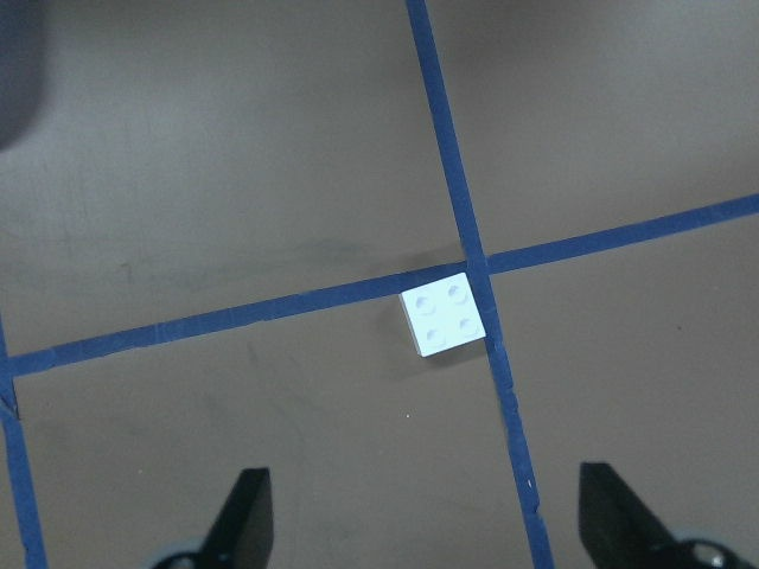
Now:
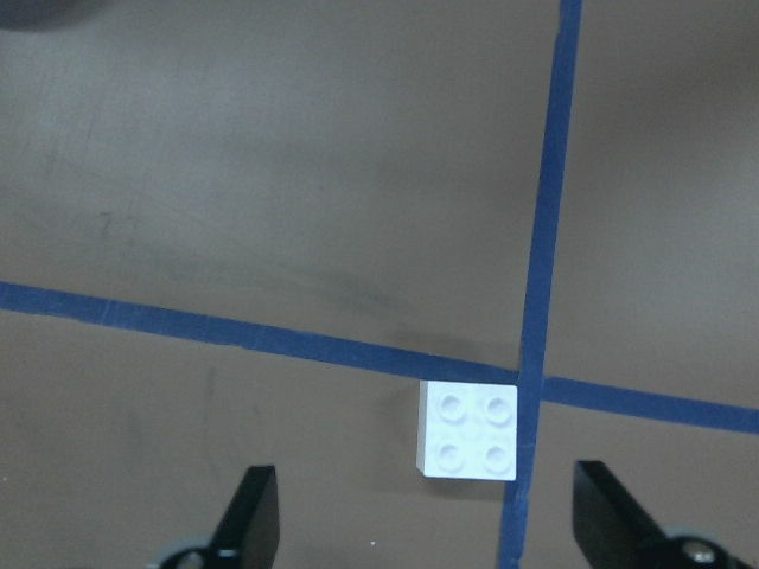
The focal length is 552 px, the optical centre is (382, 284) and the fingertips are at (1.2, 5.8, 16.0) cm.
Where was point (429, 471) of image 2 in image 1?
[425, 352]
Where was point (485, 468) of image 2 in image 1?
[462, 335]
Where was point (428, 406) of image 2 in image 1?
[408, 309]
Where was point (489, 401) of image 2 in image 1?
[448, 289]
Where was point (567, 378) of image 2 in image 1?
[503, 252]
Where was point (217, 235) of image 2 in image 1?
[211, 248]
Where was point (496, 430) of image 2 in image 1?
[460, 307]
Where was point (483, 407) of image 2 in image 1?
[445, 295]
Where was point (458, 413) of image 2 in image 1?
[429, 306]
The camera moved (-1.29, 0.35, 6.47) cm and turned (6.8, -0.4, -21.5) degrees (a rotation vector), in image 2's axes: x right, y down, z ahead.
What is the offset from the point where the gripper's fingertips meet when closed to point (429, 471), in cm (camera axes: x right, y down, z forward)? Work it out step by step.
In image 1: (425, 352)
Lens distortion: small
With the camera's turn undone = (425, 352) rotated by (-6.8, 0.4, 21.5) degrees = (389, 430)
Disparity in y = 430 - 471 = -41 px
Pixels from centre = 430 - 284 = 146 px
Depth = (focal length × move down - pixels from centre × move ahead) / disparity = (552 × 0.35 - 146 × 6.47) / (-41) = (193.2 - 944.62) / (-41) = -751.42 / (-41) = 18.3 cm
Right of the camera = (x - centre x) × depth / focal length = (429 - 382) × 18.3 / 552 = 1.6 cm
Down from the camera = (y - centre y) × depth / focal length = (471 - 284) × 18.3 / 552 = 6.2 cm
From the fingertips = (right, down, depth) - fingertips = (1.6, 6.2, 18.3) - (1.2, 5.8, 16.0) = (0.4, 0.4, 2.3) cm
Between the fingers? no
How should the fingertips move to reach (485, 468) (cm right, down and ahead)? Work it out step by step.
In image 1: (462, 335)
Lens distortion: small
With the camera's turn undone = (462, 335) rotated by (-6.8, 0.4, 21.5) degrees = (430, 428)
Disparity in x = 430 - 485 = -55 px
Pixels from centre = 430 - 382 = 48 px
Depth = (focal length × move right - pixels from centre × move ahead) / disparity = (552 × (-1.29) - 48 × 6.47) / (-55) = (-712.08 - 310.56) / (-55) = -1022.64 / (-55) = 18.6 cm
Right of the camera = (x - centre x) × depth / focal length = (485 - 382) × 18.6 / 552 = 3.5 cm
Down from the camera = (y - centre y) × depth / focal length = (468 - 284) × 18.6 / 552 = 6.2 cm
From the fingertips = (right, down, depth) - fingertips = (3.5, 6.2, 18.6) - (1.2, 5.8, 16.0) = (2.3, 0.4, 2.6) cm
Between the fingers? no
